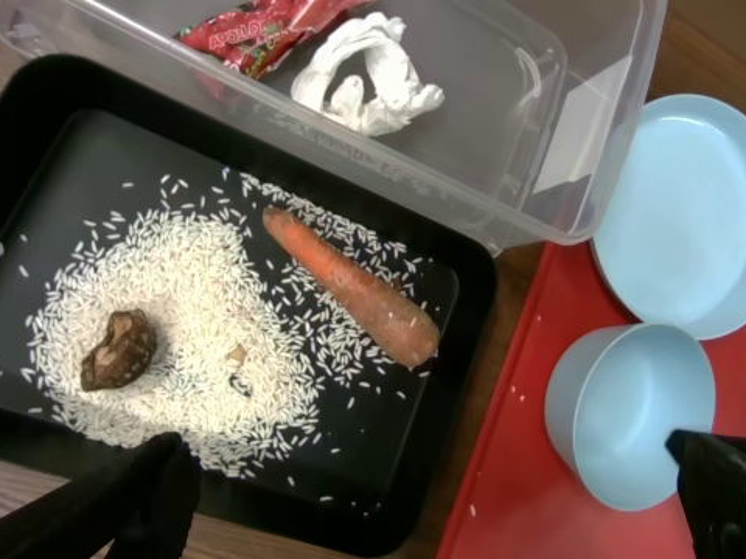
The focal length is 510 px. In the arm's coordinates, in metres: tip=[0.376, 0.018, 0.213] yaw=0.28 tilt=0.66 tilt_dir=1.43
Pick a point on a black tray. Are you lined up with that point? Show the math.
Black tray: at (84, 132)
Going straight down, the gripper lands at: (321, 384)
Gap right in the picture ≈ -0.138 m
Gap up in the picture ≈ 0.139 m
Picture right, in the arm's axes = (cos(yaw), sin(yaw)) = (cos(0.28), sin(0.28)) = (0.961, 0.276)
Picture up, in the arm's axes = (-sin(yaw), cos(yaw)) = (-0.276, 0.961)
Move = gap right × picture right + gap up × picture up = -0.138 × (0.961, 0.276) + 0.139 × (-0.276, 0.961) = (-0.171, 0.095) m
Target = tip + move = (0.376, 0.018) + (-0.171, 0.095) = (0.205, 0.113) m
Distance to move = √((-0.171)² + 0.095²) = 0.196 m
Lined up (within 0.02 m)? 0.196 ≥ 0.02, so no
